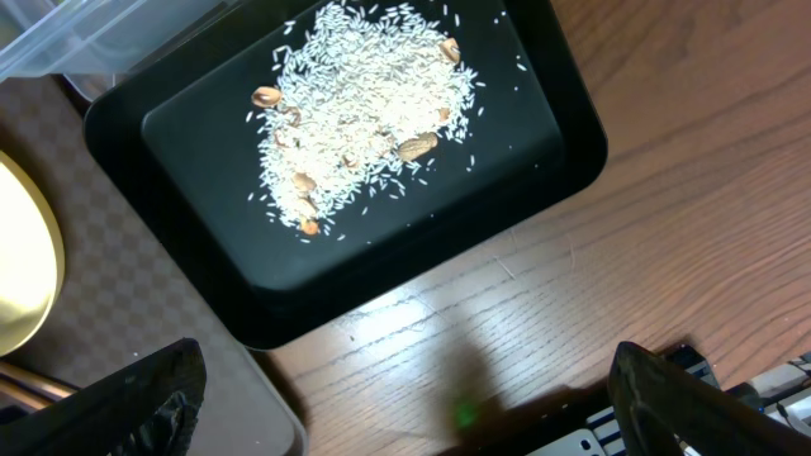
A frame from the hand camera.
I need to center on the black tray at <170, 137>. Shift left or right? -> left
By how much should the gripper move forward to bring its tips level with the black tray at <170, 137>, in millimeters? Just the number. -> 204
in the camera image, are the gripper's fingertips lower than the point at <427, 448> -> no
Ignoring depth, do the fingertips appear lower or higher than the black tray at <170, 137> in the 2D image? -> lower
